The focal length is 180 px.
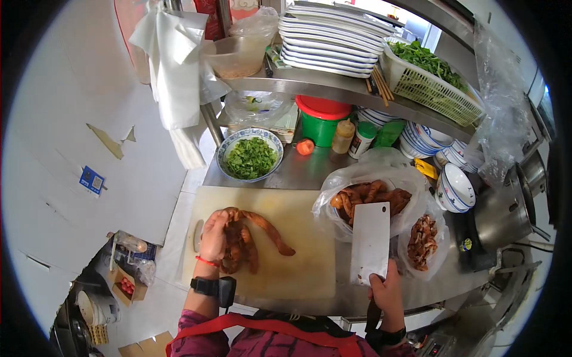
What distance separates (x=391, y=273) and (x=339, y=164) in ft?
1.448

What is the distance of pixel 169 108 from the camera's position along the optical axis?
0.301m

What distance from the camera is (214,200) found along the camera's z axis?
546 mm

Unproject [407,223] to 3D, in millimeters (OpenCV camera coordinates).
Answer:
(284, 90, 336)

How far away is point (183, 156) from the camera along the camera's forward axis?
0.443 meters

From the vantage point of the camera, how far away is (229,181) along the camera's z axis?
619 mm

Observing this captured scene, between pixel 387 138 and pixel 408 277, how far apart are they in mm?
467

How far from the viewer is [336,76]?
1.298 ft

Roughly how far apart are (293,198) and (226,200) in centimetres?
20.9

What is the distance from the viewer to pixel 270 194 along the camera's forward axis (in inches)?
22.21

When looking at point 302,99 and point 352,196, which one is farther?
point 302,99

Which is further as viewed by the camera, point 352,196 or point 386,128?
point 386,128

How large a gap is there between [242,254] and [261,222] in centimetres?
10.6

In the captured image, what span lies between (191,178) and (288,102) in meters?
1.184

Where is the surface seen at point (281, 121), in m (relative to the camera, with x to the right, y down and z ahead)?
(0.000, -0.234, 0.653)

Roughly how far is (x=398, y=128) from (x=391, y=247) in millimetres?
409

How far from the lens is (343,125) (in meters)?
0.497

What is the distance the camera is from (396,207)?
387mm

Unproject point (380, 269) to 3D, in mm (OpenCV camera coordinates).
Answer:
(207, 180, 316)

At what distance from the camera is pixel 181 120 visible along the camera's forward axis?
327mm
